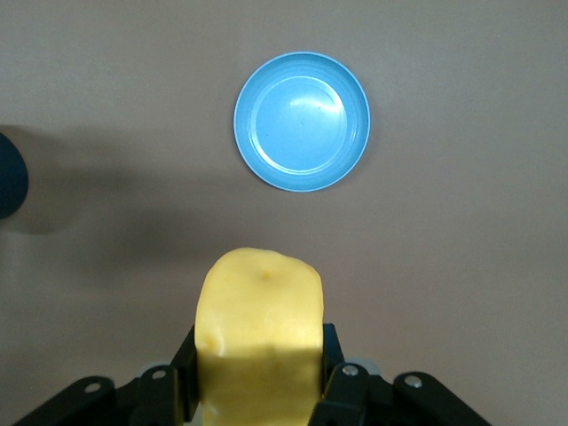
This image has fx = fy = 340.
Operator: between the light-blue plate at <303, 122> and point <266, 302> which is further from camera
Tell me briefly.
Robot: the light-blue plate at <303, 122>
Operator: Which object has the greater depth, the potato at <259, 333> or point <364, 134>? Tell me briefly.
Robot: Looks like point <364, 134>.
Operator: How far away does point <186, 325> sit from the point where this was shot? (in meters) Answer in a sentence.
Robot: Its depth is about 0.595 metres.
